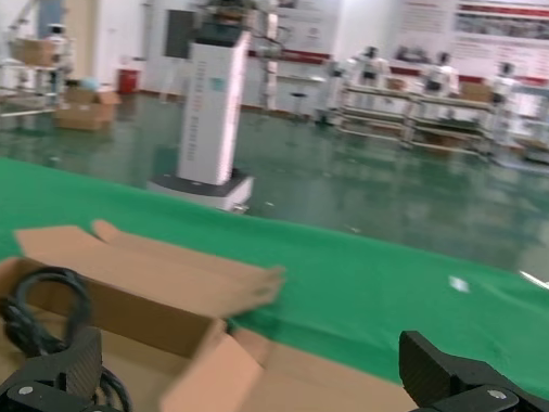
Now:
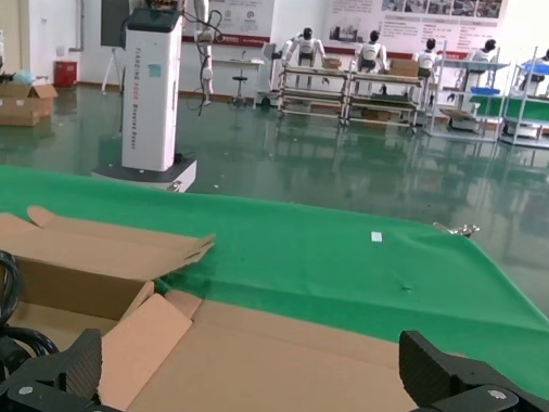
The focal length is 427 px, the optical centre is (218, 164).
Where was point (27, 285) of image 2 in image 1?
[93, 309]
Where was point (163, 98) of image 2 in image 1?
[223, 111]
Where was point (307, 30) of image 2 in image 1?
[371, 49]
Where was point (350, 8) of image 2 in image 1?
[419, 27]
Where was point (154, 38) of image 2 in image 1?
[219, 52]
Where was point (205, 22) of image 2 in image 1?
[270, 38]
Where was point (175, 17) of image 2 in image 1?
[241, 33]
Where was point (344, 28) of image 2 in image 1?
[411, 48]
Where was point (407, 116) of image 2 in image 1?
[476, 143]
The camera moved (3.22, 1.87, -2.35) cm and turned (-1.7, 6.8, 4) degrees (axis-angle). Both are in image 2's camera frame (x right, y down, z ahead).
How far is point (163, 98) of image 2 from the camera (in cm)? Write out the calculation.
In image 1: (223, 111)
Lens distortion: small
With the camera's turn undone = (223, 111) rotated by (1.7, -6.8, -4) degrees = (168, 99)
Disparity in x = 168 - 163 = 5 px, too small to triangulate
Estimated depth: about 249.5 cm
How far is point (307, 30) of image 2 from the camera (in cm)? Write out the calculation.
In image 1: (371, 49)
Lens distortion: small
With the camera's turn undone = (371, 49) rotated by (1.7, -6.8, -4) degrees = (308, 31)
Disparity in x = 308 - 307 = 1 px, too small to triangulate
Estimated depth: about 616.0 cm
